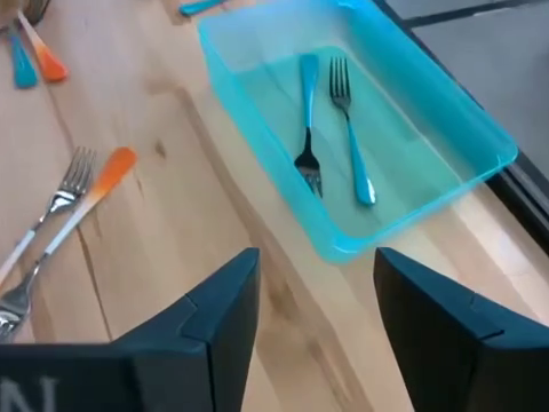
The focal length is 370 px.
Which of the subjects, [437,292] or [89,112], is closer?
[437,292]

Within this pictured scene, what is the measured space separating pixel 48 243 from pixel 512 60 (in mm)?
2251

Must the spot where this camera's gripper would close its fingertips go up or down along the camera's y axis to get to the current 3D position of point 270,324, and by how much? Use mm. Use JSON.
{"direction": "down", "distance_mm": 70}

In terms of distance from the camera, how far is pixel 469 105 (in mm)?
326

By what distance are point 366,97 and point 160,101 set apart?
0.216 meters

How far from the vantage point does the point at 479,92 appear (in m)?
1.722

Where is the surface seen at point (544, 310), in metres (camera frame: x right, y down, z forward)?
(0.226, 0.088, 0.299)

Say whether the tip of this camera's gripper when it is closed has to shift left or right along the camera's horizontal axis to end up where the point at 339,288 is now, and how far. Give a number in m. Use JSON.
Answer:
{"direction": "right", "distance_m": 0.036}

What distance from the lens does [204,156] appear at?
0.346 m

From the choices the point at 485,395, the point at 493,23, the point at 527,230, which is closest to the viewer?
the point at 485,395

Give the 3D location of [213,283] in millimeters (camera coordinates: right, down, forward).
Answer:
(-13, 17, 81)

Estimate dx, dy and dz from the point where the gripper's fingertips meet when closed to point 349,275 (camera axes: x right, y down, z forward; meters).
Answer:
(0.046, 0.039, 0.192)

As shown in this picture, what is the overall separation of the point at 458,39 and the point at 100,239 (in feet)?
7.069

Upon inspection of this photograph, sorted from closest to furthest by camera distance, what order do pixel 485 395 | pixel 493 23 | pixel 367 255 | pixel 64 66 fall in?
pixel 485 395 → pixel 367 255 → pixel 64 66 → pixel 493 23

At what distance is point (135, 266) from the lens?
29.0 cm

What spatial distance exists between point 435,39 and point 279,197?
6.459ft

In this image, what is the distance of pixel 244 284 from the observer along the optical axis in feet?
0.262

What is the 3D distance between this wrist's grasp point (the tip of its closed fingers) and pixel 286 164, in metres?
0.178

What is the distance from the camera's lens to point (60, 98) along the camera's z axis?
14.30 inches

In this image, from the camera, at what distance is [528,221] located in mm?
333

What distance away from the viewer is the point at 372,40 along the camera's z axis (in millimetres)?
400

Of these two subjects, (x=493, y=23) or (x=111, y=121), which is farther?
(x=493, y=23)

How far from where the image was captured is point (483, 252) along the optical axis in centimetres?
32.2

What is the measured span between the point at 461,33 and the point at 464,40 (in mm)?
54

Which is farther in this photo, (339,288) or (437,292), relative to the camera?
(339,288)

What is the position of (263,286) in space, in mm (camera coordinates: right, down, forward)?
(-8, 62, 290)

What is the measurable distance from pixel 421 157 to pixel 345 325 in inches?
7.47
